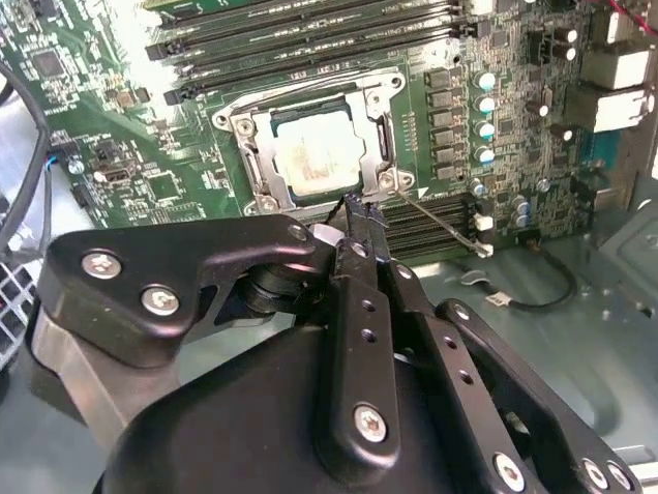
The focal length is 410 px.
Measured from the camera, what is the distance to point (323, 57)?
0.662ft

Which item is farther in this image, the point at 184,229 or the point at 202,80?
the point at 202,80

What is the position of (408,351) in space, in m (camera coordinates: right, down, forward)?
(0.019, 0.025, 0.098)

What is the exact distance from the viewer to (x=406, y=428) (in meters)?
0.073

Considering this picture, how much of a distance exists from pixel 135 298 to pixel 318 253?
0.061 meters

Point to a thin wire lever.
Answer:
(454, 233)

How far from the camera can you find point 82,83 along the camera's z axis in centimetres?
20.5

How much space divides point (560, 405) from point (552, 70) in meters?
0.186

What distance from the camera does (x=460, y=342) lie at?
95 millimetres

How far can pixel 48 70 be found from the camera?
201 mm

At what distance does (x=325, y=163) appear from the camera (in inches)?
8.86

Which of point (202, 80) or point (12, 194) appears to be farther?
point (12, 194)

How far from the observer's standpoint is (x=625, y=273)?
0.200 metres

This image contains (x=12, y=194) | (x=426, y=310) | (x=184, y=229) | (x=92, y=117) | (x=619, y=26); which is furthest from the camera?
(x=12, y=194)

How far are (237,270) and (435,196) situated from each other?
0.179 m

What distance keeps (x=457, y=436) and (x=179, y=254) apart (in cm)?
6.1

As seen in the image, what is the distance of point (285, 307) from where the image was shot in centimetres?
11.0

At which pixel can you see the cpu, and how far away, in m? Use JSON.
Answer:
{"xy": [313, 155], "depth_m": 0.223}

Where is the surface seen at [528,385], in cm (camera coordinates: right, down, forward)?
(4.7, 3.3, 9.7)

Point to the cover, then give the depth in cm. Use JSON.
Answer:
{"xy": [249, 153], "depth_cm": 22.2}
